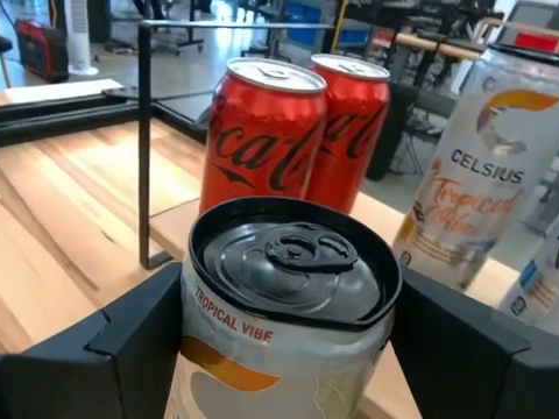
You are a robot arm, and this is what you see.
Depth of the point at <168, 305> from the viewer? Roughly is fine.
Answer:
Looking through the camera, the point at <168, 305> is about 0.08 meters away.
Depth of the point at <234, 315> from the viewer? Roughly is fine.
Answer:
Looking through the camera, the point at <234, 315> is about 0.08 meters away.
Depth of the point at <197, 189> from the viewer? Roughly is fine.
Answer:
Looking through the camera, the point at <197, 189> is about 0.41 meters away.
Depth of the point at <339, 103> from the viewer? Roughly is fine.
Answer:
Looking through the camera, the point at <339, 103> is about 0.25 meters away.
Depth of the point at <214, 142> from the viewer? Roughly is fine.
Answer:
Looking through the camera, the point at <214, 142> is about 0.21 meters away.
